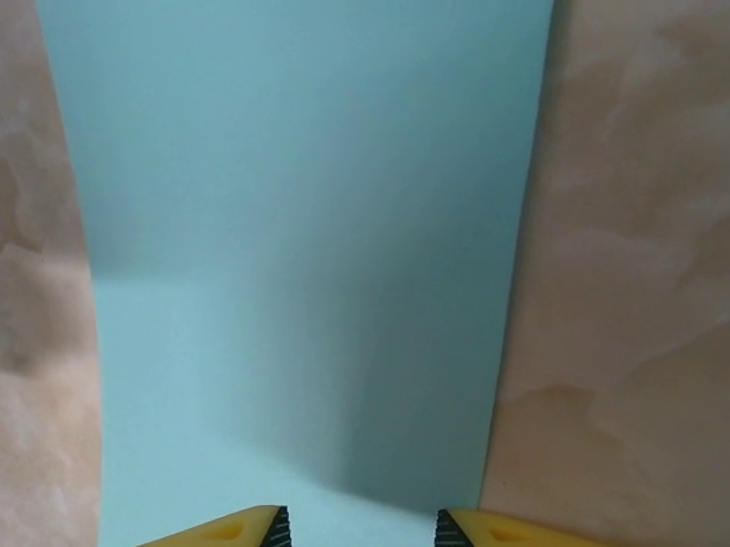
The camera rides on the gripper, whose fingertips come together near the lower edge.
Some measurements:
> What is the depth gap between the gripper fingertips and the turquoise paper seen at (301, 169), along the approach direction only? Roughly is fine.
2 cm
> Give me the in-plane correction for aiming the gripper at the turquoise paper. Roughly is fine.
1 cm left, 6 cm up
